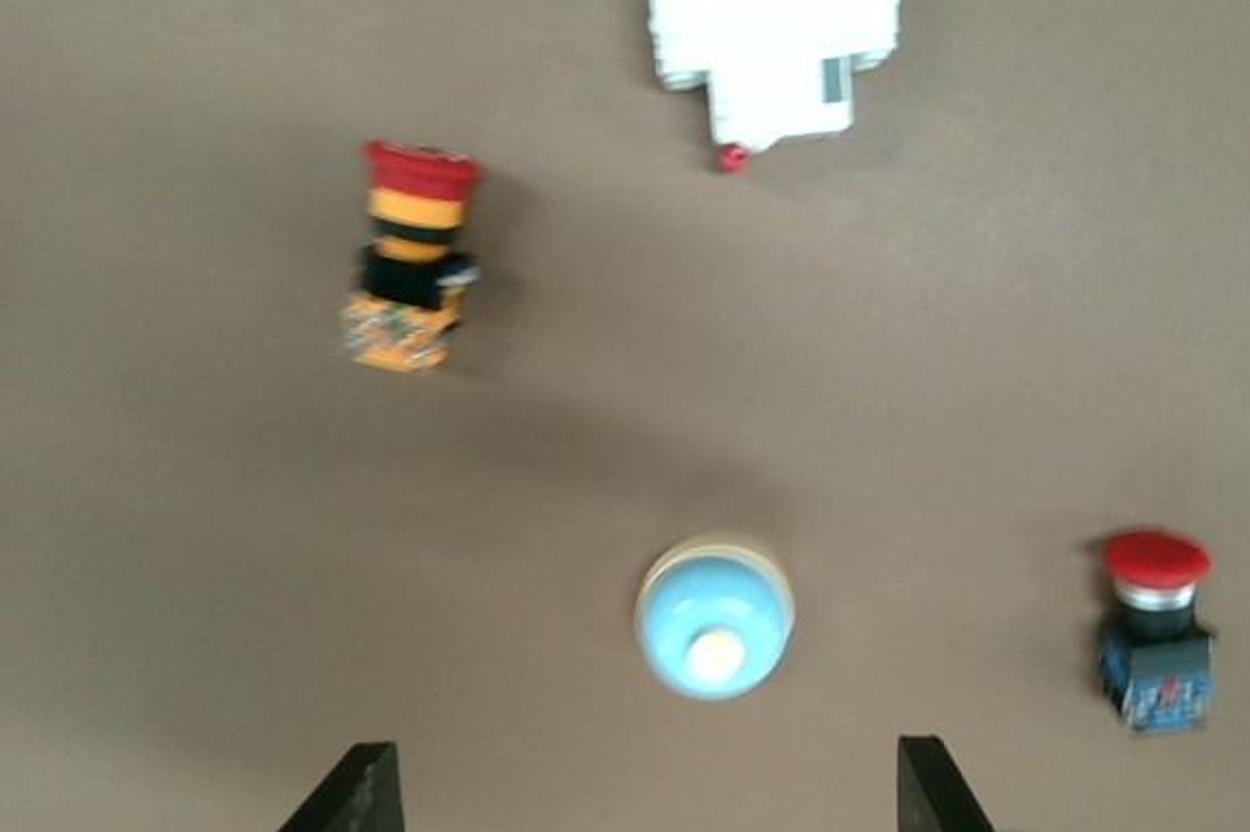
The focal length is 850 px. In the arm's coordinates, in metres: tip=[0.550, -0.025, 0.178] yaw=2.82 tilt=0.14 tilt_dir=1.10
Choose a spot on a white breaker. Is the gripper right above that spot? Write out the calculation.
White breaker: at (770, 29)
Spot straight below the gripper: (682, 475)
Gap right in the image ≈ 0.033 m
Gap up in the image ≈ 0.158 m
Image right, in the arm's axes = (cos(yaw), sin(yaw)) = (cos(2.82), sin(2.82)) = (-0.949, 0.316)
Image up, in the arm's axes = (-sin(yaw), cos(yaw)) = (-0.316, -0.949)
Move = gap right · image right + gap up · image up = 0.033 · (-0.949, 0.316) + 0.158 · (-0.316, -0.949) = (-0.081, -0.140) m
New position = tip + move = (0.550, -0.025) + (-0.081, -0.140) = (0.469, -0.165) m
Length of the move = √((-0.081)² + (-0.140)²) = 0.162 m
Lined up (within 0.02 m)? 0.162 ≥ 0.02, so no
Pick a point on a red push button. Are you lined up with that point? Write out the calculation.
Red push button: at (1154, 632)
Spot straight below the gripper: (682, 475)
Gap right in the image ≈ 0.188 m
Gap up in the image ≈ -0.062 m
Image right, in the arm's axes = (cos(yaw), sin(yaw)) = (cos(2.82), sin(2.82)) = (-0.949, 0.316)
Image up, in the arm's axes = (-sin(yaw), cos(yaw)) = (-0.316, -0.949)
Move = gap right · image right + gap up · image up = 0.188 · (-0.949, 0.316) + (-0.062) · (-0.316, -0.949) = (-0.159, 0.118) m
New position = tip + move = (0.550, -0.025) + (-0.159, 0.118) = (0.391, 0.093) m
Length of the move = √((-0.159)² + 0.118²) = 0.198 m
Lined up (within 0.02 m)? 0.198 ≥ 0.02, so no
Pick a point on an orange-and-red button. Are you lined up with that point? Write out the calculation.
Orange-and-red button: at (411, 252)
Spot straight below the gripper: (682, 475)
Gap right in the image ≈ -0.091 m
Gap up in the image ≈ 0.091 m
Image right, in the arm's axes = (cos(yaw), sin(yaw)) = (cos(2.82), sin(2.82)) = (-0.949, 0.316)
Image up, in the arm's axes = (-sin(yaw), cos(yaw)) = (-0.316, -0.949)
Move = gap right · image right + gap up · image up = -0.091 · (-0.949, 0.316) + 0.091 · (-0.316, -0.949) = (0.058, -0.115) m
New position = tip + move = (0.550, -0.025) + (0.058, -0.115) = (0.608, -0.140) m
Length of the move = √(0.058² + (-0.115)²) = 0.129 m
Lined up (within 0.02 m)? 0.129 ≥ 0.02, so no
